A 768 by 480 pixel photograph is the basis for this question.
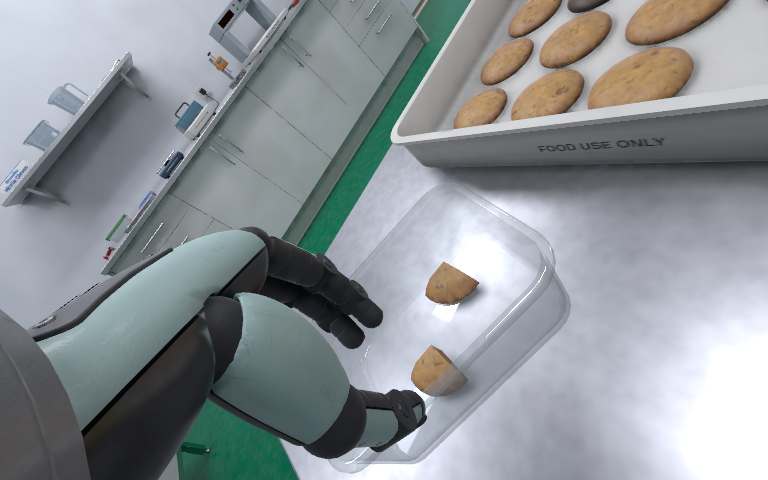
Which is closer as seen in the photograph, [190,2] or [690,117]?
[690,117]

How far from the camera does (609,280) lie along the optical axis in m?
0.207

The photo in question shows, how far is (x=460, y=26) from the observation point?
0.420 metres

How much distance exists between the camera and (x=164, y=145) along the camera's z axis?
7.917 feet

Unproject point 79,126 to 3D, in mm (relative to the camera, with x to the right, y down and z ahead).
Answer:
(-1861, -694, 2077)

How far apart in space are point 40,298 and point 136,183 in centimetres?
92.4

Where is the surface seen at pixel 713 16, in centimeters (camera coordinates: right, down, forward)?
(23.8, -16.2, 24.6)

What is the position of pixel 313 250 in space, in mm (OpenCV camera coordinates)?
(-478, 71, 2306)

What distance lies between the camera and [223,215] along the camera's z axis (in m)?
2.167

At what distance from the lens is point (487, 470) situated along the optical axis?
0.199 metres

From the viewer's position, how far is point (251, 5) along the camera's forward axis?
2.350 metres

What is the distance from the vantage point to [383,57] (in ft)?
8.605

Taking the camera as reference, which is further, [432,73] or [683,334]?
[432,73]

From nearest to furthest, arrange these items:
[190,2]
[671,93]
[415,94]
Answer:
[671,93], [415,94], [190,2]

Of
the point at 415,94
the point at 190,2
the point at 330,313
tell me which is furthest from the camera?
the point at 190,2

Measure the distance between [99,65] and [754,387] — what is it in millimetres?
3046

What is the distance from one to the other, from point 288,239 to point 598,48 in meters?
2.371

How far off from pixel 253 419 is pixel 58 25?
303.7 centimetres

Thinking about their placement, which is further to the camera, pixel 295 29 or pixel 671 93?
pixel 295 29

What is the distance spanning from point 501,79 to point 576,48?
0.271 ft

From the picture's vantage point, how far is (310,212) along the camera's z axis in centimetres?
256.0

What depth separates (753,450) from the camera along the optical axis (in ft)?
0.451

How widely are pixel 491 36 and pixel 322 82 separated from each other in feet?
7.174
